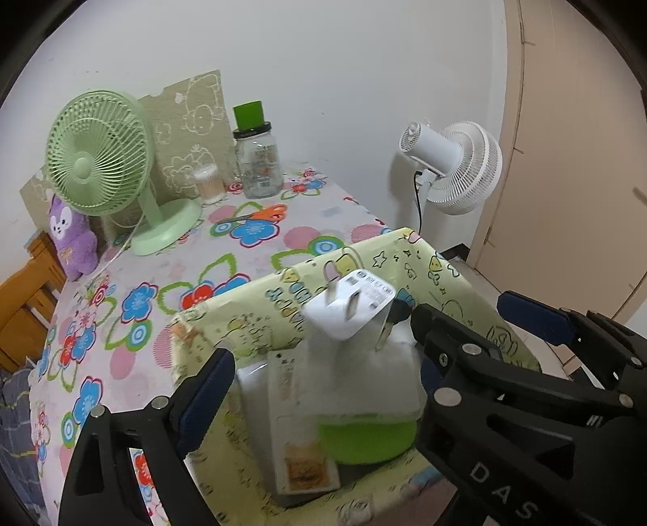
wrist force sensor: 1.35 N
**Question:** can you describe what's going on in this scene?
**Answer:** a black gripper is reaching in over a yellow patterned bin that has a white plug adapter and some other items in it. behind it is a table with a flowery cloth, holding a green fan, a purple toy and a glass jar with a green top. there's also a white fan near the wall and a beige door on the right.

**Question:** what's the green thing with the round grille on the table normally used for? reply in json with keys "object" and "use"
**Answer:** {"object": "fan", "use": "blowing air to cool people or a room"}

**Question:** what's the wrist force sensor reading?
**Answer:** the wrist force sensor reads 1.35 N.

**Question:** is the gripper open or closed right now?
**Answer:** the gripper is open.

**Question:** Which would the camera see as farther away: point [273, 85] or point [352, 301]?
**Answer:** point [273, 85]

